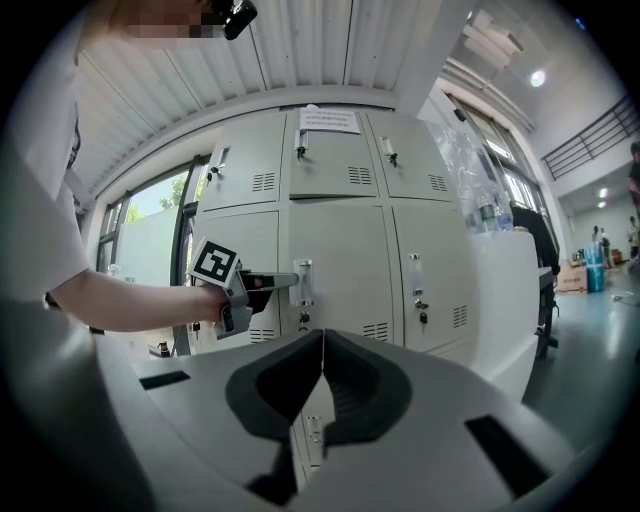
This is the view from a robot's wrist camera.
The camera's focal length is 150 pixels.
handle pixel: (306,282)
